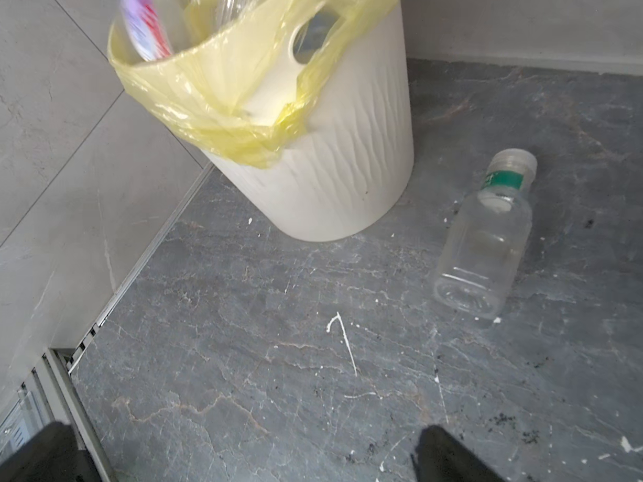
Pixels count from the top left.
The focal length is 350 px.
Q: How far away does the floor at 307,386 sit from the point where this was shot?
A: approximately 15.9 in
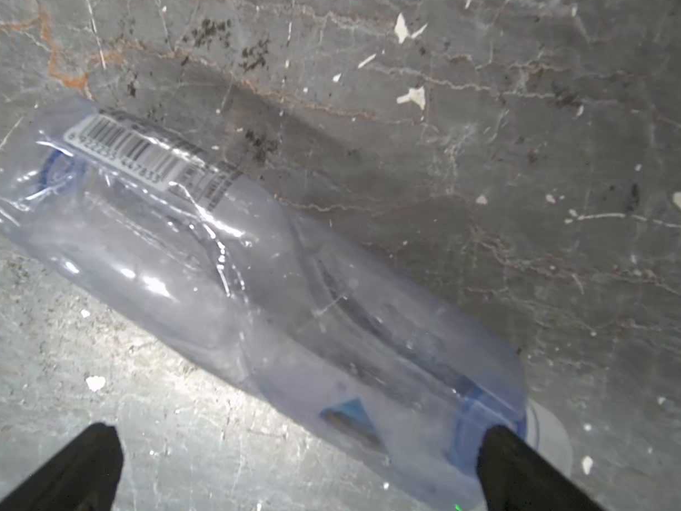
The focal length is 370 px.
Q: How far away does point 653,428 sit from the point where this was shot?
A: approximately 6.8 in
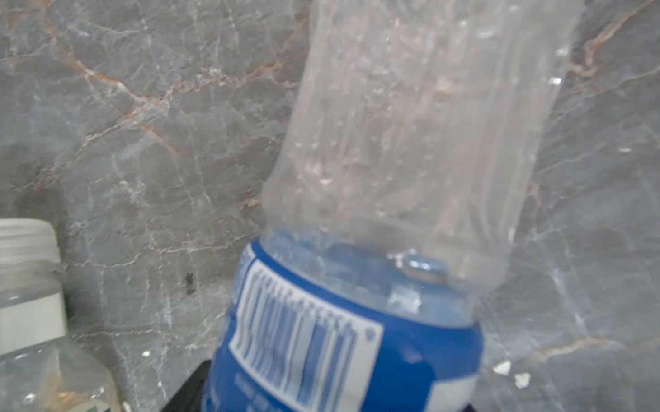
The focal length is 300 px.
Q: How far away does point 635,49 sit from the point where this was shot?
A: approximately 4.2 in
